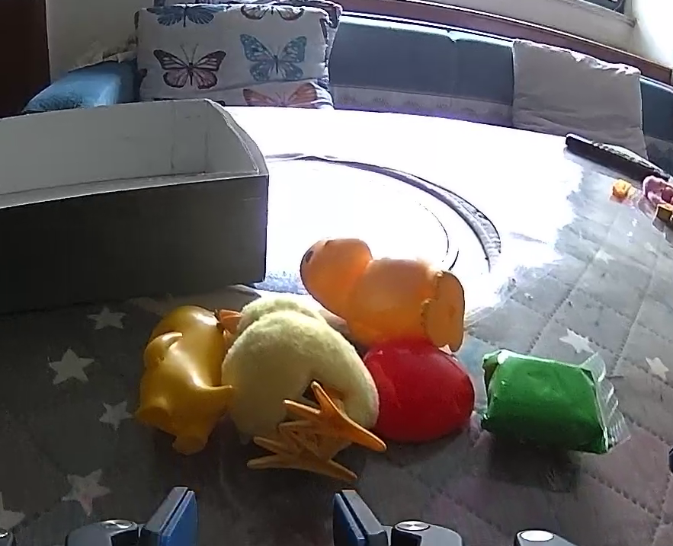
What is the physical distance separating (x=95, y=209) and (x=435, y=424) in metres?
0.198

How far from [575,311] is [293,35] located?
155.7 centimetres

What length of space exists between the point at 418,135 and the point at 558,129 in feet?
5.172

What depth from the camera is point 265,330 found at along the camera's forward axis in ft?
0.696

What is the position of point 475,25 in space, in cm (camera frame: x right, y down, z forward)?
(63.3, -110.8, 229.6)

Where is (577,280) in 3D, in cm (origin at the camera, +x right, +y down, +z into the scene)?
(18.4, 0.0, 40.5)

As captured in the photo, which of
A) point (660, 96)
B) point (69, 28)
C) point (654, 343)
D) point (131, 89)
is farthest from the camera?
point (660, 96)

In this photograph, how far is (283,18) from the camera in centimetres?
166.5

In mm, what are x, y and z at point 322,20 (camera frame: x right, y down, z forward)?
(-24, -821, 1711)

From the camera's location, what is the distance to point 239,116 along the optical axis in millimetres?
678

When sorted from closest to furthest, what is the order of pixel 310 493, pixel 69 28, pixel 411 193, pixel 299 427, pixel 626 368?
pixel 299 427 → pixel 310 493 → pixel 626 368 → pixel 411 193 → pixel 69 28

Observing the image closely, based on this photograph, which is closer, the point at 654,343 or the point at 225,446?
the point at 225,446

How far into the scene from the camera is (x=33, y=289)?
11.10 inches

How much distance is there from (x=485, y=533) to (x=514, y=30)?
256.5cm

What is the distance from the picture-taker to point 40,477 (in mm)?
196

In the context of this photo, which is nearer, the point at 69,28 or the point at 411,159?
the point at 411,159

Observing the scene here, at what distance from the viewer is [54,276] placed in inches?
11.17

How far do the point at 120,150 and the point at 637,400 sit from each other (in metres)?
0.420

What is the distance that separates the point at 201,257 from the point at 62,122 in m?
0.208

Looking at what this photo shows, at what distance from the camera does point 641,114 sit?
202.3 centimetres

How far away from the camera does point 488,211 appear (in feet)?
1.629

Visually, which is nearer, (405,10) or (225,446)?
(225,446)

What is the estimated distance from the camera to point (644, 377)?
0.309 meters
